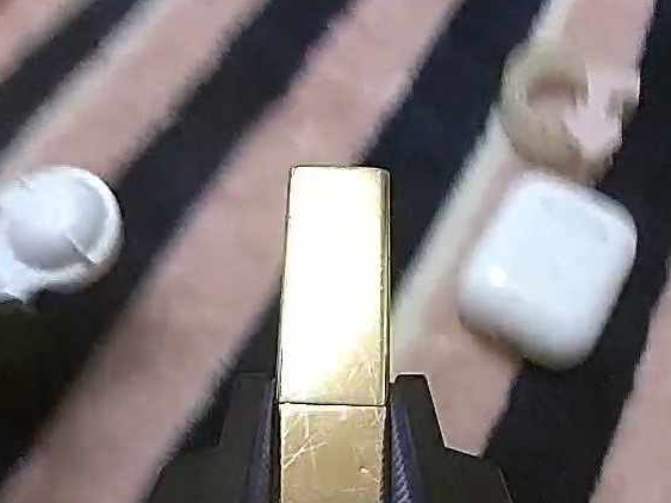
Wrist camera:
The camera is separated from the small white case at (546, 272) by 0.19 m.
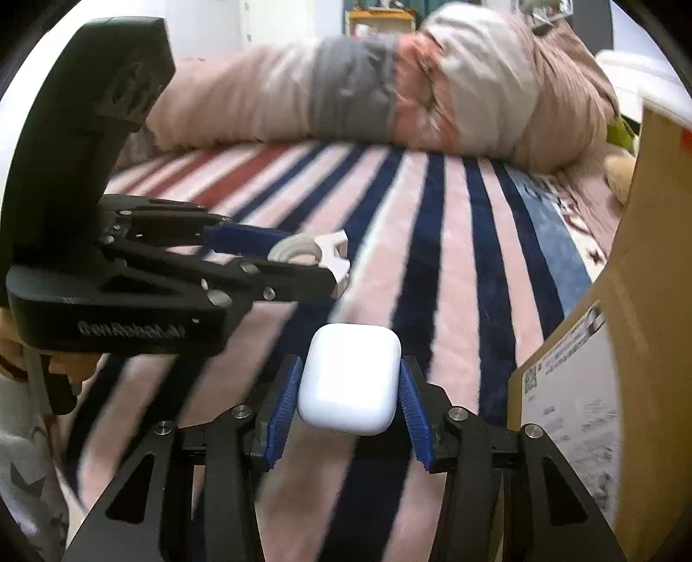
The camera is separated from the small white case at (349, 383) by 0.10 m.
